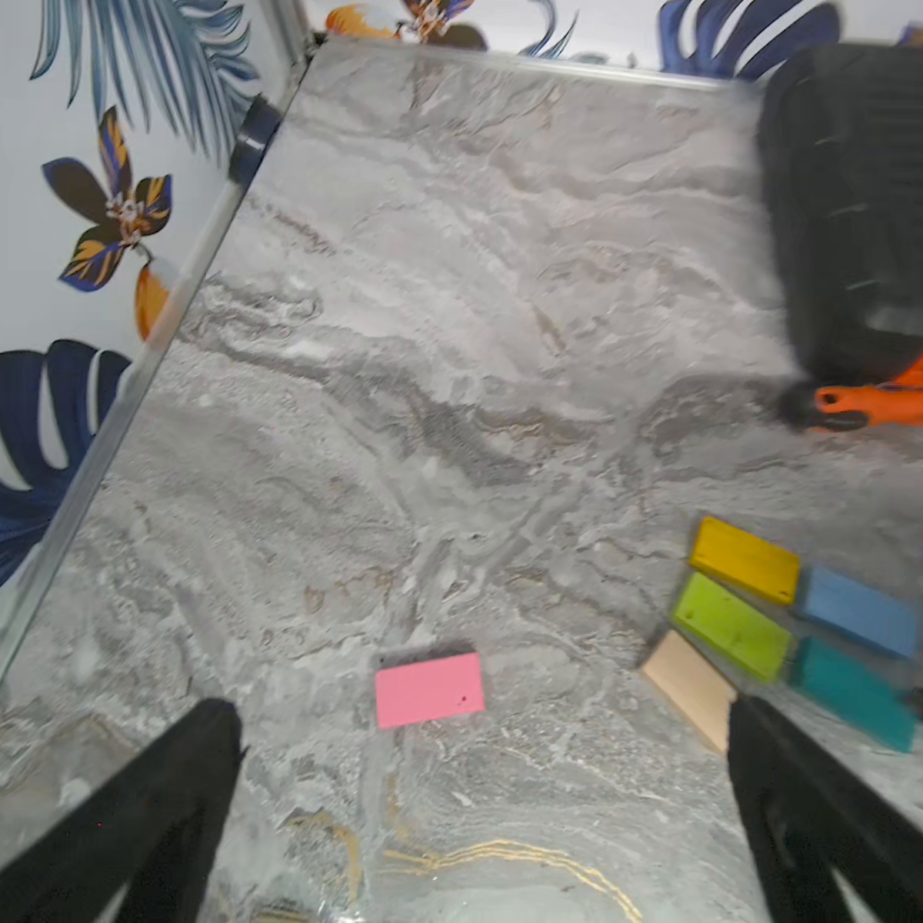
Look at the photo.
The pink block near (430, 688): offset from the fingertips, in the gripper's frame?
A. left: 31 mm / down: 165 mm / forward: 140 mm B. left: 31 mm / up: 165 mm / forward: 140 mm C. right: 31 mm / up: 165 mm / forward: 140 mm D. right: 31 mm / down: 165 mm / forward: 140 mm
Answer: A. left: 31 mm / down: 165 mm / forward: 140 mm
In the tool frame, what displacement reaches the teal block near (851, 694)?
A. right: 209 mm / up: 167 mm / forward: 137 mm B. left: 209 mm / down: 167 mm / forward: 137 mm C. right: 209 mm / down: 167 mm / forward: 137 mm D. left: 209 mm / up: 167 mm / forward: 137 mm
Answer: C. right: 209 mm / down: 167 mm / forward: 137 mm
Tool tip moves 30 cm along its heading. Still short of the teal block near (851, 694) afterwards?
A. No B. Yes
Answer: A. No
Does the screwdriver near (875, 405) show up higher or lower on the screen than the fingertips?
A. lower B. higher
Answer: B. higher
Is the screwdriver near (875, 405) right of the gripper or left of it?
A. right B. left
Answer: A. right
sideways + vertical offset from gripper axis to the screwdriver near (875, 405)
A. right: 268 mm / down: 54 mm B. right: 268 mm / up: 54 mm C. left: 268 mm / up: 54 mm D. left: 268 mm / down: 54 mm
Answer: A. right: 268 mm / down: 54 mm
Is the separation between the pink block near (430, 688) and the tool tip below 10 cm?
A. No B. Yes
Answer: A. No
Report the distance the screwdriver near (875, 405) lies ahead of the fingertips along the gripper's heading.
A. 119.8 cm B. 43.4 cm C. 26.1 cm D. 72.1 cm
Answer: C. 26.1 cm
